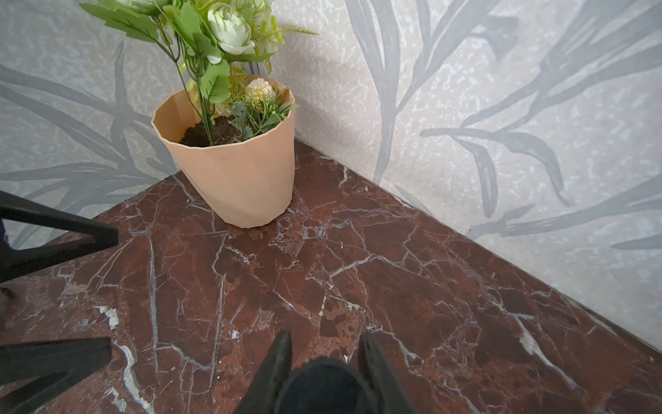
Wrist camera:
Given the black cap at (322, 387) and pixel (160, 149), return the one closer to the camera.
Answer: black cap at (322, 387)
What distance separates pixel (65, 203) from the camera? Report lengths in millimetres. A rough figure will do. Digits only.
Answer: 459
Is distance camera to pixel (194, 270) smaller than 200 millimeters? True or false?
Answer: false
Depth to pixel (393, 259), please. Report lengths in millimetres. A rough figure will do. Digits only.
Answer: 388
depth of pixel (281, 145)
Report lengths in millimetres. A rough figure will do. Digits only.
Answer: 326
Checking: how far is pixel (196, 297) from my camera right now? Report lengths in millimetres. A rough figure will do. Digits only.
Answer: 351
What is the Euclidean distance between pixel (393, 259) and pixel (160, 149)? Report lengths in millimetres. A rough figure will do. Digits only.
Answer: 558
